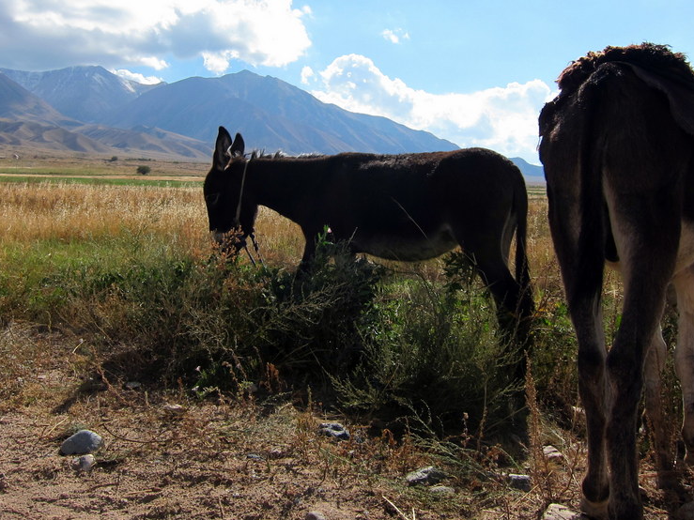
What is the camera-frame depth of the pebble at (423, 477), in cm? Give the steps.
Opposite edges: (405, 476), (446, 475)
Physical size parallel to the image plane ≈ 21.9 cm
Size in pixels = sqrt((446 - 405)^2 + (476 - 475)^2) = 41 px
Focal length ≈ 590 px
Depth = focal length * physical size / size in pixels = 590 * 21.9 / 41 = 315.1 cm
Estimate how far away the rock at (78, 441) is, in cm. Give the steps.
Opposite edges: (60, 446), (102, 444)
Physical size parallel to the image plane ≈ 25.0 cm
Size in pixels = sqrt((102 - 60)^2 + (446 - 444)^2) = 42 px
Depth = focal length * physical size / size in pixels = 590 * 25.0 / 42 = 351.2 cm
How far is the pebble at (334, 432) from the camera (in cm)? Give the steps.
Opposite edges: (319, 425), (350, 437)
Physical size parallel to the image plane ≈ 21.0 cm
Size in pixels = sqrt((350 - 319)^2 + (437 - 425)^2) = 33 px
Depth = focal length * physical size / size in pixels = 590 * 21.0 / 33 = 375.5 cm
